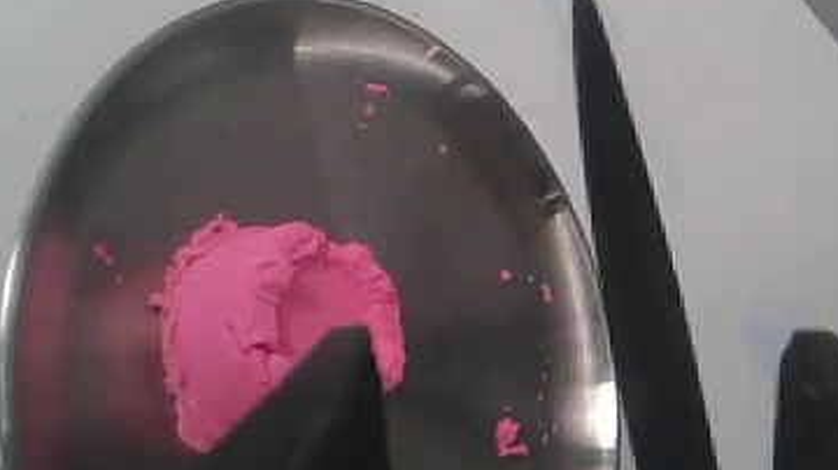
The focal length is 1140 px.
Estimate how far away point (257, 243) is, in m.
0.339
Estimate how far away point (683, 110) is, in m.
0.636
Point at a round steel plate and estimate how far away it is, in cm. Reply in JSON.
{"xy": [285, 105], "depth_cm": 39.8}
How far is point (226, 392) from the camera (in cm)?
31.9
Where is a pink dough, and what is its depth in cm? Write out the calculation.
Location: (254, 296)
Edge pixels: (161, 350), (386, 276)
Apparent span = √((386 − 161)² + (350 − 276)²) = 237 px
Actual span ≈ 6.9 cm
Distance from the camera = focal length × actual span ÷ apparent span = 1140 × 6.9 ÷ 237 = 33.2 cm
